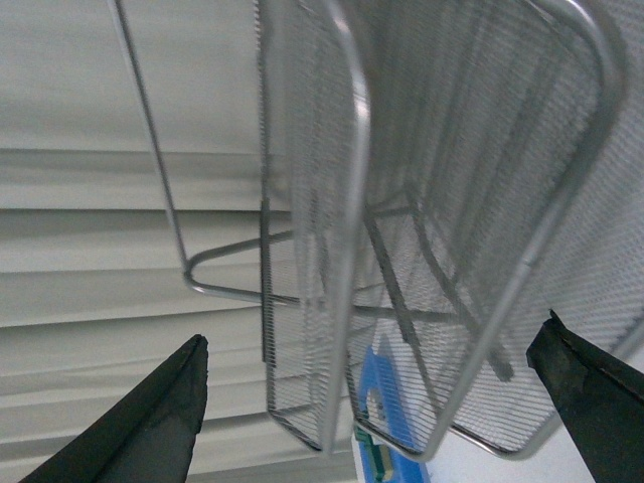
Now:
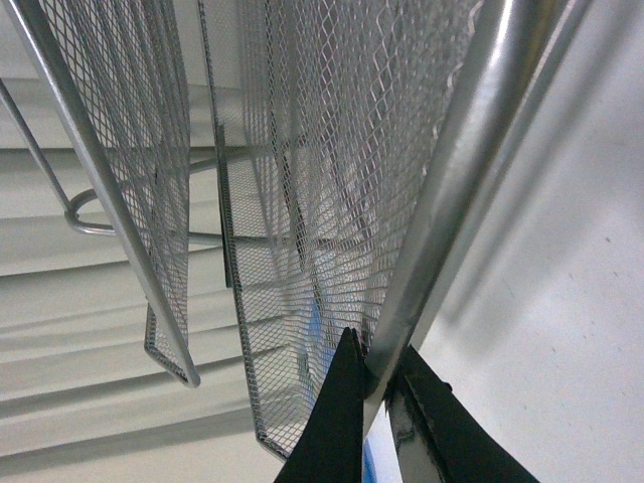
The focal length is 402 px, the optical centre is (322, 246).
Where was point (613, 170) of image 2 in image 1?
out of view
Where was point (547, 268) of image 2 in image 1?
out of view
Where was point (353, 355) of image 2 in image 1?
on the gripper
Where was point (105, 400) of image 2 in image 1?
hidden
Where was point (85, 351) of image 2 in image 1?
hidden
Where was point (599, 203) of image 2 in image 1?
out of view
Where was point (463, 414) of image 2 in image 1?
on the gripper
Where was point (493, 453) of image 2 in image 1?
on the gripper
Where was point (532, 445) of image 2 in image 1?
out of view
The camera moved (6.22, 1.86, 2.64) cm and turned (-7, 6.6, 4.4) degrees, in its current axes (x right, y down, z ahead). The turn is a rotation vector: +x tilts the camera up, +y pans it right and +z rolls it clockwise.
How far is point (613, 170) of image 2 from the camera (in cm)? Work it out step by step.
In image 1: out of view, so can't triangulate
Depth by eye: about 12.4 cm
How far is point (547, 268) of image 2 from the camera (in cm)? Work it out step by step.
In image 1: out of view, so can't triangulate
Depth by eye: about 15.6 cm
